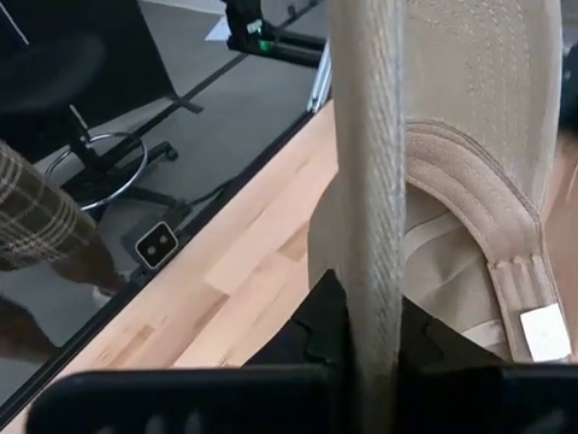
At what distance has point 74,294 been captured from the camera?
143.7 centimetres

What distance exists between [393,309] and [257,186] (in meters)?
0.467

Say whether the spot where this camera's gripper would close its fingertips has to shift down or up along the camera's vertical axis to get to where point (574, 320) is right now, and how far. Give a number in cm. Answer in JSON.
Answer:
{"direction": "down", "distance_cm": 7.7}

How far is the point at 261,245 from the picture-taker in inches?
18.16

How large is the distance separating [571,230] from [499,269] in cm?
27.8

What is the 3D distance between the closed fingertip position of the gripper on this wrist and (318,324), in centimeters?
3.9

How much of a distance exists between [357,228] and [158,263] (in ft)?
1.376

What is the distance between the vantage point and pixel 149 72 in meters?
2.350

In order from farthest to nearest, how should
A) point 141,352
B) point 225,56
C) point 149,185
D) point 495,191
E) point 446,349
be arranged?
point 225,56
point 149,185
point 141,352
point 495,191
point 446,349

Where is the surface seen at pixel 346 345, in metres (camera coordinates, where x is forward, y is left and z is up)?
(0.067, -0.010, -0.022)

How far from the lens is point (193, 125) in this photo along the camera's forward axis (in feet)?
7.179

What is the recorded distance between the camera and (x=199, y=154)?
201.1cm

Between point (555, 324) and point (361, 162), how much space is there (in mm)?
214

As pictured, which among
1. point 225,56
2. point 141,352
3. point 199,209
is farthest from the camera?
point 225,56

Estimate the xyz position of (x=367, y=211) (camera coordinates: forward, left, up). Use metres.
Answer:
(0.069, -0.014, 0.001)

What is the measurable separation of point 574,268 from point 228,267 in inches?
14.39

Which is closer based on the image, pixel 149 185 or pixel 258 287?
pixel 258 287

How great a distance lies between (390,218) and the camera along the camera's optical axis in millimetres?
69

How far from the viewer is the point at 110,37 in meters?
2.117

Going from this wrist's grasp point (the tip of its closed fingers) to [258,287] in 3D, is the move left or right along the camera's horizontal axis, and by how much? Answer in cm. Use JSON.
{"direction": "left", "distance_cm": 5.1}

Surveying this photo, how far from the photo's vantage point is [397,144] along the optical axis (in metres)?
0.067

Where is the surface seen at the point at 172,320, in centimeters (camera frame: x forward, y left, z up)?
(41.6, 12.1, -10.8)

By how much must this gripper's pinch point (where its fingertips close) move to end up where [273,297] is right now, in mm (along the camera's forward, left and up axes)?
(305, 33, -66)

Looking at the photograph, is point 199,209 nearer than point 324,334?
No

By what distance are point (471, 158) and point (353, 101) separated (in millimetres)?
135

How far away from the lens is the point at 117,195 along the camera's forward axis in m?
1.791

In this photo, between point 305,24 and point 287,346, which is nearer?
point 287,346
